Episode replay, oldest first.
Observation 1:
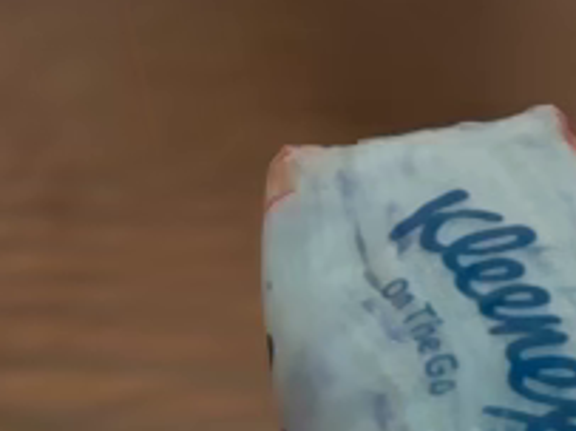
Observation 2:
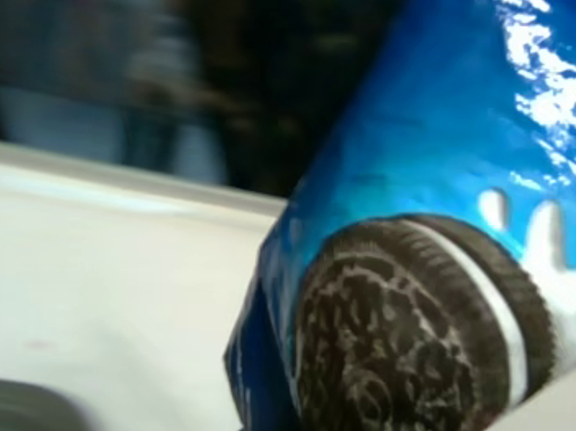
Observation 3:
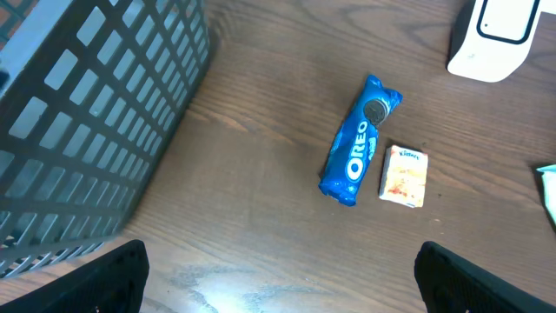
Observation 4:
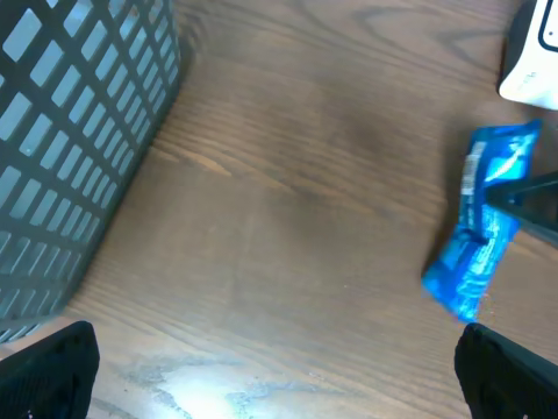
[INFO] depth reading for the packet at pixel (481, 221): 341 millimetres.
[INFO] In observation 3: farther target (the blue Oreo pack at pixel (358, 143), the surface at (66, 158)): The blue Oreo pack at pixel (358, 143).
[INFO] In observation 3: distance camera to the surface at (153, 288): 365 millimetres.
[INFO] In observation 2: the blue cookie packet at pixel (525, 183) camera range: 87 millimetres.
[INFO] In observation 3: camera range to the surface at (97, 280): 74 millimetres.
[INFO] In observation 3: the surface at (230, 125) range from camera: 427 millimetres.
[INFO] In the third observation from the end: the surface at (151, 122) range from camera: 549 millimetres.
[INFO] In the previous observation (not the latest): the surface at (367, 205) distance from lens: 395 millimetres.
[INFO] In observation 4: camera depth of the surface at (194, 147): 433 millimetres.
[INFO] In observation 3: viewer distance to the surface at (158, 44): 278 millimetres.
